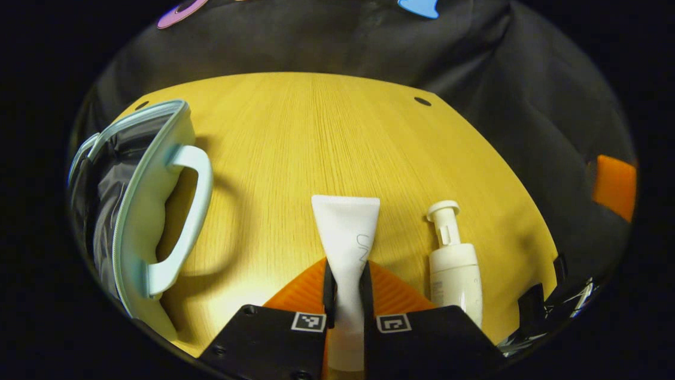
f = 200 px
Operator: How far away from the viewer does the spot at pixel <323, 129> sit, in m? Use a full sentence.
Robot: The distance from the camera to the spot at pixel <323, 129> is 0.266 m.
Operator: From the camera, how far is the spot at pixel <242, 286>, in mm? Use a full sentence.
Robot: The spot at pixel <242, 286> has a depth from the camera of 119 mm.
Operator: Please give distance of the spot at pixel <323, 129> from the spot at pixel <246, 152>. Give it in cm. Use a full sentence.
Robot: Taking depth into account, the spot at pixel <323, 129> and the spot at pixel <246, 152> are 11.6 cm apart.
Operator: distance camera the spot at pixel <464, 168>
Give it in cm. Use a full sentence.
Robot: Relative to the camera, the spot at pixel <464, 168> sits at a depth of 26.4 cm.
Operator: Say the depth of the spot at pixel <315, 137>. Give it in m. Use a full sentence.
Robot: The spot at pixel <315, 137> is at a depth of 0.252 m.
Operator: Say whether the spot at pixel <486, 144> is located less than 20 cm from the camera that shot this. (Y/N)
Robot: N
